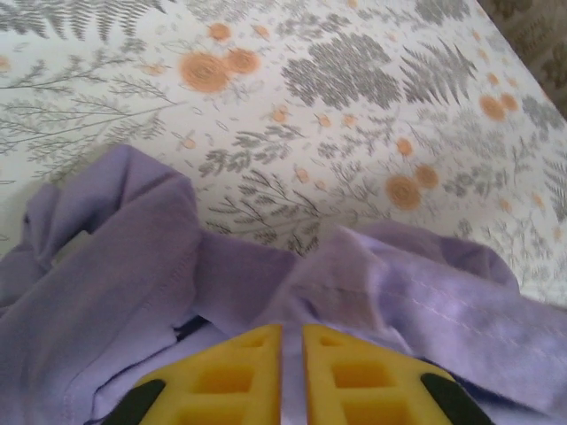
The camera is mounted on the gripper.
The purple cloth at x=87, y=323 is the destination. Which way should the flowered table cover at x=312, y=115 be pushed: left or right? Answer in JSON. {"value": "left"}
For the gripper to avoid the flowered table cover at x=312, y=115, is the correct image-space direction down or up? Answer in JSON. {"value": "down"}
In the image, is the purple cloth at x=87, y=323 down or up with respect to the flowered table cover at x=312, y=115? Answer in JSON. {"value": "down"}
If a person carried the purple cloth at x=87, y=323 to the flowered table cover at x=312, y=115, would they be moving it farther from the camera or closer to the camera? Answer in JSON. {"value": "farther"}
